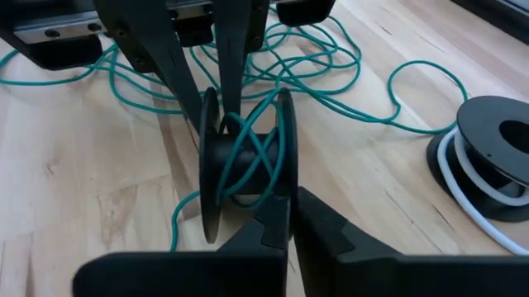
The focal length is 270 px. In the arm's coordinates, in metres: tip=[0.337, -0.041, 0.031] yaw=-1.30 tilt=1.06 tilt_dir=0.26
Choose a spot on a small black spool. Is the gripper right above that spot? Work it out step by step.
Small black spool: pixel (493, 116)
Where the gripper would land: (291, 195)
Offset right in the picture ≈ 0.118 m
Offset up in the picture ≈ 0.054 m
Picture right, in the arm's axes = (cos(yaw), sin(yaw)) = (cos(-1.30), sin(-1.30)) = (0.267, -0.964)
Picture up, in the arm's axes = (-sin(yaw), cos(yaw)) = (0.964, 0.267)
Move = offset right × picture right + offset up × picture up = 0.118 × (0.267, -0.964) + 0.054 × (0.964, 0.267) = (0.084, -0.099) m
Goal = tip + move = (0.337, -0.041) + (0.084, -0.099) = (0.421, -0.140) m
Distance to move = √(0.084² + (-0.099)²) = 0.130 m
Lined up (within 0.02 m)? 0.130 ≥ 0.02, so no
